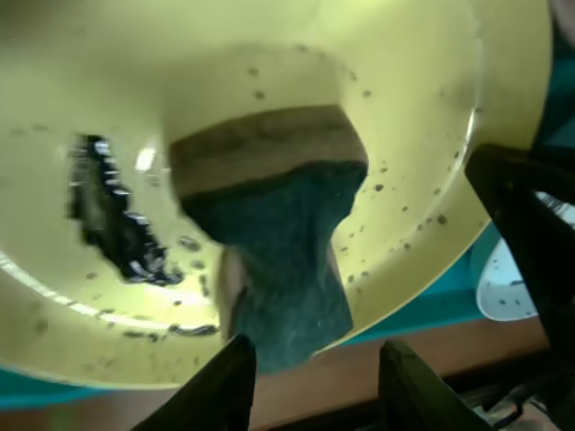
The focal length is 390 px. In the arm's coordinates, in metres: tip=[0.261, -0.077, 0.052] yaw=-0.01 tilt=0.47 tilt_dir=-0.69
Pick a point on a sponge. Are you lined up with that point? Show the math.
Sponge: at (280, 240)
Where the gripper would land: (288, 290)
Error right in the picture ≈ 0.000 m
Error up in the picture ≈ 0.018 m
Picture right, in the arm's axes = (cos(yaw), sin(yaw)) = (cos(-0.01), sin(-0.01)) = (1.000, -0.010)
Picture up, in the arm's axes = (-sin(yaw), cos(yaw)) = (0.010, 1.000)
Move = error right * picture right + error up * picture up = 0.000 * (1.000, -0.010) + 0.018 * (0.010, 1.000) = (0.000, 0.018) m
Target = tip + move = (0.261, -0.077) + (0.000, 0.018) = (0.261, -0.059) m
Length of the move = sqrt(0.000^2 + 0.018^2) = 0.018 m
Lined up (within 0.02 m)? 0.018 < 0.02, so yes
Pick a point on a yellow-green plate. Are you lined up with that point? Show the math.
Yellow-green plate: at (41, 143)
Where the gripper would land: (288, 290)
Error right in the picture ≈ -0.050 m
Error up in the picture ≈ 0.037 m
Picture right, in the arm's axes = (cos(yaw), sin(yaw)) = (cos(-0.01), sin(-0.01)) = (1.000, -0.010)
Picture up, in the arm's axes = (-sin(yaw), cos(yaw)) = (0.010, 1.000)
Move = error right * picture right + error up * picture up = -0.050 * (1.000, -0.010) + 0.037 * (0.010, 1.000) = (-0.050, 0.037) m
Target = tip + move = (0.261, -0.077) + (-0.050, 0.037) = (0.211, -0.040) m
Length of the move = sqrt((-0.050)^2 + 0.037^2) = 0.062 m
Lined up (within 0.02 m)? 0.062 >= 0.02, so no
